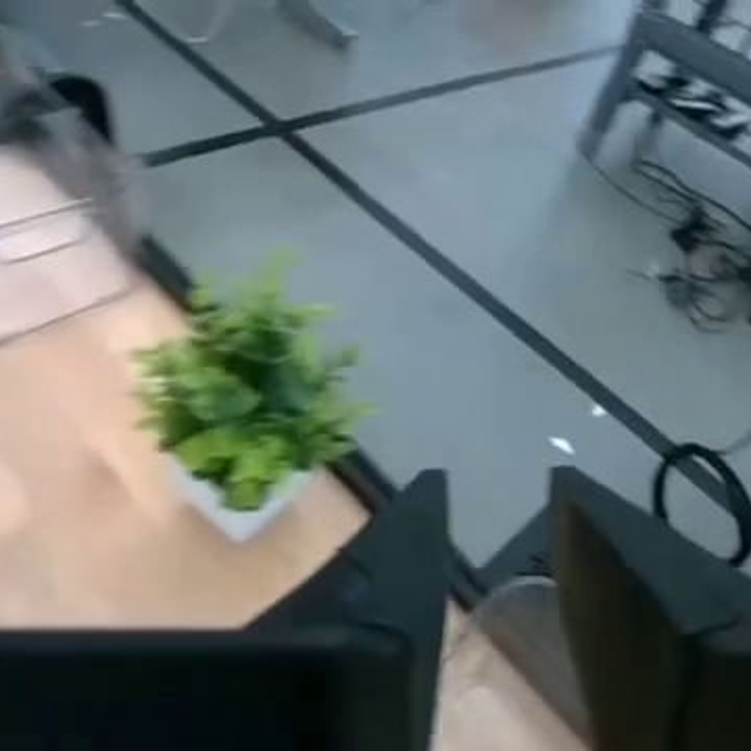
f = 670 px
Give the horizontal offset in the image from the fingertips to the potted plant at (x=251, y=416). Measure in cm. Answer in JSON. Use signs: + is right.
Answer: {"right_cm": -9.9}
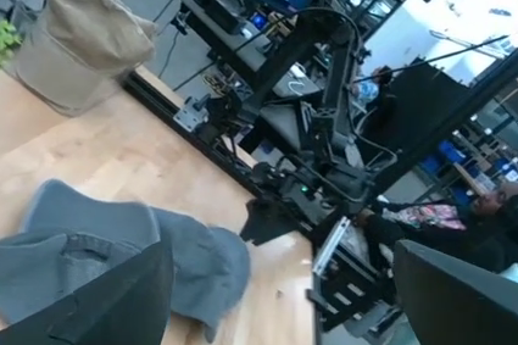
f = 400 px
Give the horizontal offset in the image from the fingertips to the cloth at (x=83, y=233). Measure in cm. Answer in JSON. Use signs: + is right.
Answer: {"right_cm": -20.8}
